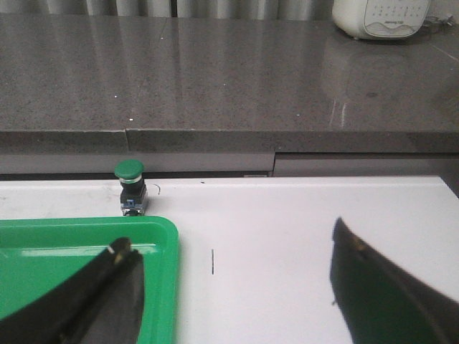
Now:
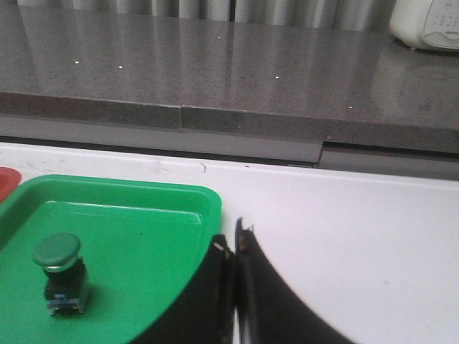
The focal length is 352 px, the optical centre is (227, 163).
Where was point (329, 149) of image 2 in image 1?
[282, 157]
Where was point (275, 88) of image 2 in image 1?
[223, 98]
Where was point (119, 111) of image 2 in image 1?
[58, 140]
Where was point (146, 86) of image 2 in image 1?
[86, 107]
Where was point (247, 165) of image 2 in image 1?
[202, 181]
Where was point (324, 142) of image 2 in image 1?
[276, 153]
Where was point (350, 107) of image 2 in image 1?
[298, 114]
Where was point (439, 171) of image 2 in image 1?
[386, 169]
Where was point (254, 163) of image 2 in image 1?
[210, 178]
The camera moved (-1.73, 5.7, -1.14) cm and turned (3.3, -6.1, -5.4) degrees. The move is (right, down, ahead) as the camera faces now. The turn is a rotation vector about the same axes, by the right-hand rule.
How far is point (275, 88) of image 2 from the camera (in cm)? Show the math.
In image 1: (223, 98)
Lens distortion: small
Corrected for the turn = (223, 98) rotated by (-3.3, 6.1, 5.4) degrees = (266, 120)
Shift in y = 120 − 88 = 32 px
Pixels from centre = 120 − 163 = -43 px
Depth = (focal length × move down − pixels from centre × move ahead) ÷ shift = (352 × 5.7 − (-43) × (-1.14)) ÷ 32 = (2006.4 − 49.02) ÷ 32 = 1957.38 ÷ 32 = 61.2 cm
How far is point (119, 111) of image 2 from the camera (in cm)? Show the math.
In image 1: (58, 140)
Lens distortion: small
Corrected for the turn = (58, 140) rotated by (-3.3, 6.1, 5.4) degrees = (104, 147)
Shift in y = 147 − 111 = 36 px
Pixels from centre = 147 − 163 = -16 px
Depth = (focal length × move down − pixels from centre × move ahead) ÷ shift = (352 × 5.7 − (-16) × (-1.14)) ÷ 36 = (2006.4 − 18.24) ÷ 36 = 1988.16 ÷ 36 = 55.2 cm
